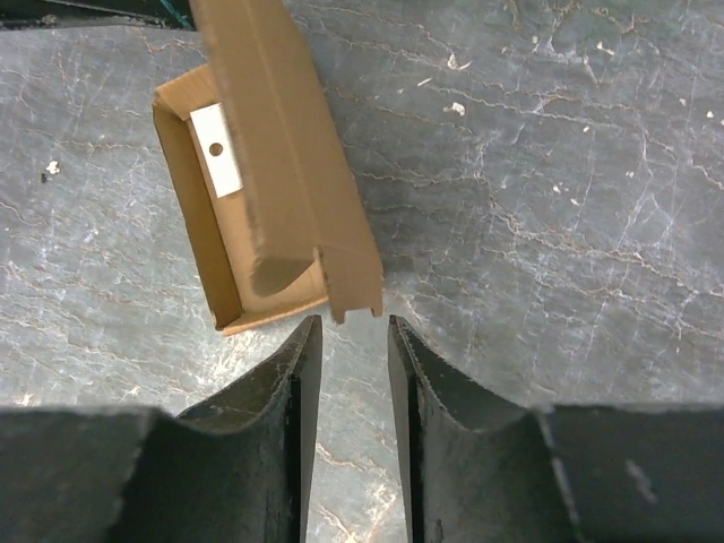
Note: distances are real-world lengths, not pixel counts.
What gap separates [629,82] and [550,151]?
0.165 feet

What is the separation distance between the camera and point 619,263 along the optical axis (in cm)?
21.0

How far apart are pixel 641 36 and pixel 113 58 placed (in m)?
0.292

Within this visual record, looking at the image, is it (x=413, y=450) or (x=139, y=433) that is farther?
(x=413, y=450)

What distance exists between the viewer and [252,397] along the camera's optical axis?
0.083 meters

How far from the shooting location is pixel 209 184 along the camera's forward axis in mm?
241

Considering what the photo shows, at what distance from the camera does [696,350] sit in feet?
0.662

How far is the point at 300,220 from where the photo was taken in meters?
0.122

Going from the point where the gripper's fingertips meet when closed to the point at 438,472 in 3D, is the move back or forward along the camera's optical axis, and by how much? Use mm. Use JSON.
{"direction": "back", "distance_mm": 90}

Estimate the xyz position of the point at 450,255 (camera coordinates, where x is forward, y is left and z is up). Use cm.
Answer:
(22.3, -4.6, 0.9)

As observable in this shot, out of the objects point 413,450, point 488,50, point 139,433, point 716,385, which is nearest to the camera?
point 139,433

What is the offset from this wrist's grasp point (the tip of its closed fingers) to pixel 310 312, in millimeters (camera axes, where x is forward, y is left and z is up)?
(84, 24, -3)

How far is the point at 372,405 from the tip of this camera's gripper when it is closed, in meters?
0.090

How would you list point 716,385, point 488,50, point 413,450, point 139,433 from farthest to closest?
point 488,50
point 716,385
point 413,450
point 139,433

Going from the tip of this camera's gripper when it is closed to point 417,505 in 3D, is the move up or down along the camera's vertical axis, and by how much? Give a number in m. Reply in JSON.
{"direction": "down", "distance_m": 0.023}

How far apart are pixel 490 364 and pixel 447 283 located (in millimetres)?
45

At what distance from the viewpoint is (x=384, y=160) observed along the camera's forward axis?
232 millimetres

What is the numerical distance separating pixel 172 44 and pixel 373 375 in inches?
8.76

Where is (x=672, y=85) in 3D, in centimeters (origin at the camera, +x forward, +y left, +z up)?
(21.1, -15.1, 9.0)

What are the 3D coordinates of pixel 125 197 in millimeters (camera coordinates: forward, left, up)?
(256, 137, 44)

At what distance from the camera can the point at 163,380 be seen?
24.4 cm

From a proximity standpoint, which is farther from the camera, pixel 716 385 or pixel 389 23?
pixel 389 23

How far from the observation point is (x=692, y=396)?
20.1cm

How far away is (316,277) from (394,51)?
128 millimetres

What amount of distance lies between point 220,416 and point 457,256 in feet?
0.561

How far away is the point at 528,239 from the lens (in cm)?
21.8
